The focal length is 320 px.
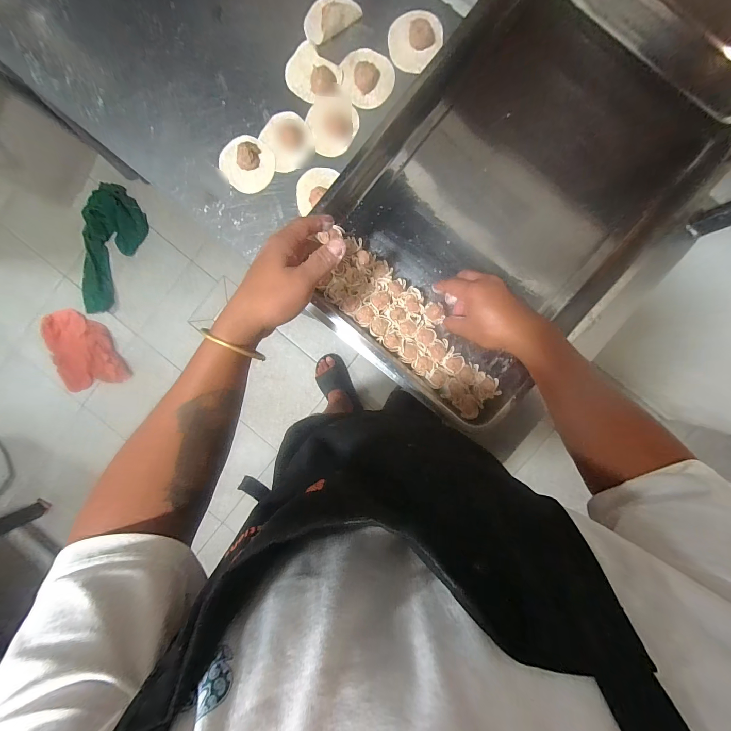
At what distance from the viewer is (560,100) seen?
1.698 feet

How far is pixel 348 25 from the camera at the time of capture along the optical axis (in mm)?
471

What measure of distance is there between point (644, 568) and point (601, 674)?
81 mm

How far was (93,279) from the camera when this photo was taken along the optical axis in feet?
4.262

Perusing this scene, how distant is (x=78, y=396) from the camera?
4.294 ft

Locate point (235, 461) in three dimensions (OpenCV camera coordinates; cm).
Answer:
(-54.4, 40.1, 135.3)

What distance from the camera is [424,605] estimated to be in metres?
0.177

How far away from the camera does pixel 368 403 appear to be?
4.377ft

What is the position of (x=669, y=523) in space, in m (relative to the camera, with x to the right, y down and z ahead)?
(0.212, 0.110, 0.225)

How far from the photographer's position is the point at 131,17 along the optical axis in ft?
1.592

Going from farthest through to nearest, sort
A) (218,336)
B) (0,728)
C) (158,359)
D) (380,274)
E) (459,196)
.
(158,359)
(459,196)
(380,274)
(218,336)
(0,728)

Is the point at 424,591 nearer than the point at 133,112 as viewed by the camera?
Yes

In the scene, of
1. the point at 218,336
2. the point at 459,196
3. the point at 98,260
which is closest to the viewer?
the point at 218,336

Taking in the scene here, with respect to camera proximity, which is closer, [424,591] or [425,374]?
[424,591]

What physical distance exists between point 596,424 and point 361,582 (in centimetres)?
30.7

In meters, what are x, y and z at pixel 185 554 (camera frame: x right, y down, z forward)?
(-0.134, 0.141, 0.241)

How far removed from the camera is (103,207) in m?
1.216

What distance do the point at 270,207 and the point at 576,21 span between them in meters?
0.511

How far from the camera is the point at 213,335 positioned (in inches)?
11.78

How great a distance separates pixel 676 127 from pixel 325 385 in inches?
43.85

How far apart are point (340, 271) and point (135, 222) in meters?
1.278

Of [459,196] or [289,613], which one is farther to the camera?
[459,196]

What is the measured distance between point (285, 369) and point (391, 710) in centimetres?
128.9
